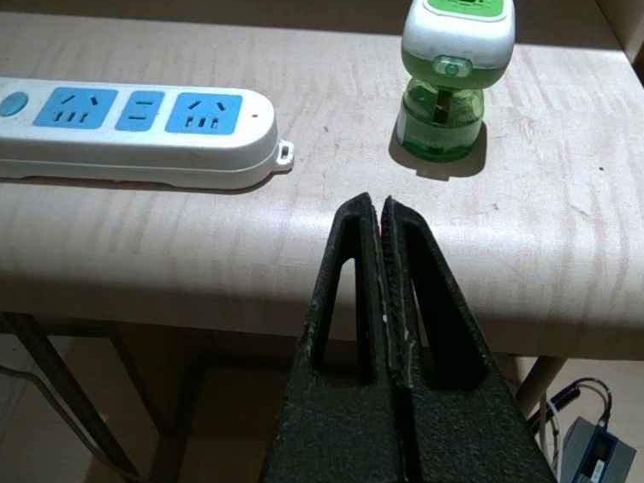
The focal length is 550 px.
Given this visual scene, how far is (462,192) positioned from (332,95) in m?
0.111

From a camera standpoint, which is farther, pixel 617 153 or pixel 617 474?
pixel 617 474

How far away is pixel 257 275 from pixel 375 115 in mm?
128

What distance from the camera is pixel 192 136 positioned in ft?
0.892

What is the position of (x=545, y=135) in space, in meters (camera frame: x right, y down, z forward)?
(0.134, -0.064, 0.327)

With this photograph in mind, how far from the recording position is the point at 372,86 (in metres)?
0.358

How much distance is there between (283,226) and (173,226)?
0.056 m

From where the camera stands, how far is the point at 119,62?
1.206 feet

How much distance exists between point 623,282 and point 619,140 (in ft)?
0.333

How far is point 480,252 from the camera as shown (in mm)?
272

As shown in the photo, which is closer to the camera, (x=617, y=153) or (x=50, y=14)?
(x=617, y=153)

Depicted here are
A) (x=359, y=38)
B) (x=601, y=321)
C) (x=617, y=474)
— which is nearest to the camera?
(x=601, y=321)

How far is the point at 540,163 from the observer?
310mm

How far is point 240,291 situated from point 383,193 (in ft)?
0.299

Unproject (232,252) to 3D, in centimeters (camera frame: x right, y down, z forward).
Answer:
(-4.6, 0.5, 28.1)

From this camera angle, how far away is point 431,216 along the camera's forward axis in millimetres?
281

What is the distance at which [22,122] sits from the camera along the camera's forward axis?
10.96 inches

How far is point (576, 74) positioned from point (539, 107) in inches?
2.14

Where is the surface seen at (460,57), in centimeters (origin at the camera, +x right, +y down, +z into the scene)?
(6.3, -8.5, 25.1)

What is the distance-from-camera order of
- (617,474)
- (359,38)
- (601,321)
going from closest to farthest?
(601,321) → (359,38) → (617,474)

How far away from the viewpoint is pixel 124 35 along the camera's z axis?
1.289 ft

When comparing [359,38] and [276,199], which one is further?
[359,38]

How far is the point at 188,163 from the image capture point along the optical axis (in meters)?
0.277
